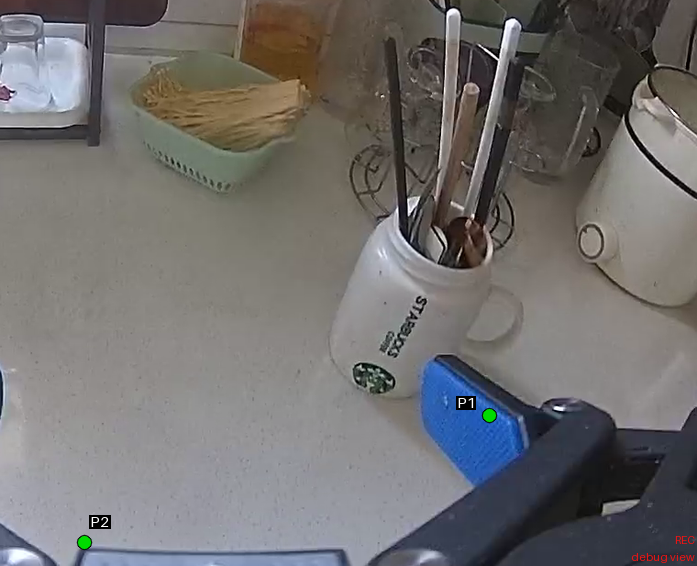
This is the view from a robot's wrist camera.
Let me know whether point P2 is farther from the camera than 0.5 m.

No

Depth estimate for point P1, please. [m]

0.120 m

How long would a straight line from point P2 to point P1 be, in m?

0.320 m

